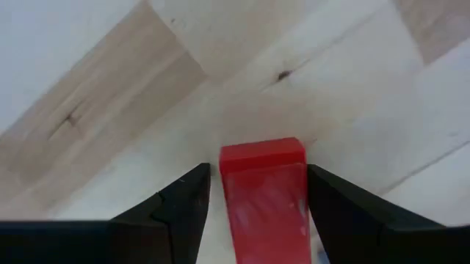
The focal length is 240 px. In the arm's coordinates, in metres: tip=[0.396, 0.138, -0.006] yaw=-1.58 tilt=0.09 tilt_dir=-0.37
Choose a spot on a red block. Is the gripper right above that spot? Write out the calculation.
Red block: at (265, 194)
Going straight down, the gripper lands at: (258, 173)
Gap right in the picture ≈ 0.001 m
Gap up in the picture ≈ -0.002 m
Picture right, in the arm's axes = (cos(yaw), sin(yaw)) = (cos(-1.58), sin(-1.58)) = (-0.009, -1.000)
Picture up, in the arm's axes = (-sin(yaw), cos(yaw)) = (1.000, -0.009)
Move = gap right · picture right + gap up · picture up = 0.001 · (-0.009, -1.000) + (-0.002) · (1.000, -0.009) = (-0.002, -0.001) m
Goal = tip + move = (0.396, 0.138) + (-0.002, -0.001) = (0.394, 0.137) m
Distance to move = √((-0.002)² + (-0.001)²) = 0.002 m
Lined up (within 0.02 m)? 0.002 < 0.02, so yes
